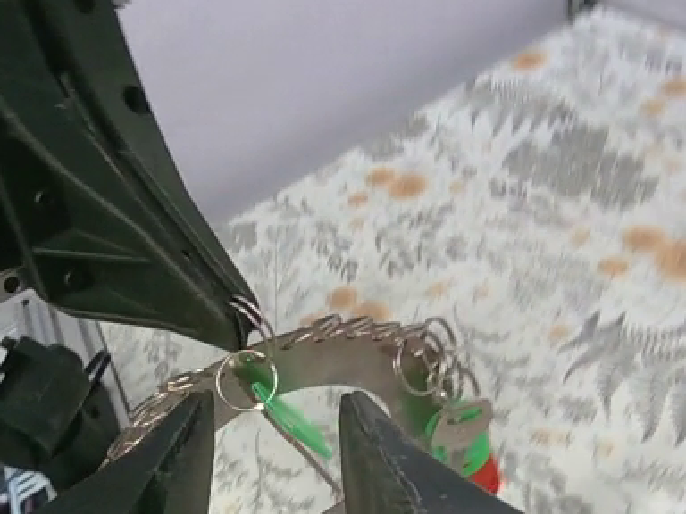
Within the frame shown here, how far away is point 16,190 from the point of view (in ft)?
0.695

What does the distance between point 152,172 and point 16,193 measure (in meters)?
0.045

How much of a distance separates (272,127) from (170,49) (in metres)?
0.157

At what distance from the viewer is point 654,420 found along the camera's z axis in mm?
494

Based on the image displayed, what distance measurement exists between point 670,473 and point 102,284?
1.308 feet

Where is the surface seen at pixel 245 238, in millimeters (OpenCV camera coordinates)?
(-109, -20, 777)

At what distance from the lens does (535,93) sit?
810 mm

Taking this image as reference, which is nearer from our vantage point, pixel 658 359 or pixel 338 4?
pixel 658 359

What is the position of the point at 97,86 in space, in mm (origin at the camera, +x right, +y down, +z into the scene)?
(-74, -51, 209)

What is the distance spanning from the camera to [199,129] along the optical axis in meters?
0.814

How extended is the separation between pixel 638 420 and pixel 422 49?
554mm

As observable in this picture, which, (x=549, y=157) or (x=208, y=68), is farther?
(x=208, y=68)

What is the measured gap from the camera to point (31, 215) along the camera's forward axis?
0.217 meters

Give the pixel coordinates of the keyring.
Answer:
[320, 350]

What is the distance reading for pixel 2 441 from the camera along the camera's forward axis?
0.488 meters

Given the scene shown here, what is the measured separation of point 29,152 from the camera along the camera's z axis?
0.210 m

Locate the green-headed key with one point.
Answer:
(292, 414)

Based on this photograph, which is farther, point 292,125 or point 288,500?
point 292,125

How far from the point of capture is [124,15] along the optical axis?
714mm
